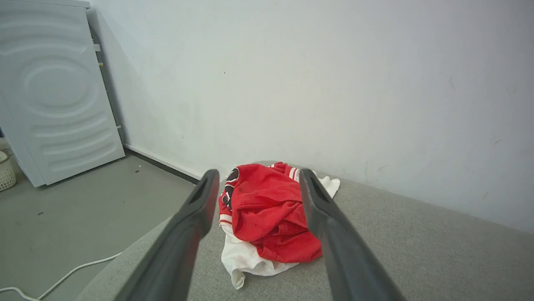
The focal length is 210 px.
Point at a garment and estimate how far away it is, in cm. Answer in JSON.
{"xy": [267, 212], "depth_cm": 29.3}
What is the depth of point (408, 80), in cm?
46.6
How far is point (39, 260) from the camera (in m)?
0.740
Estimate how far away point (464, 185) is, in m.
0.477
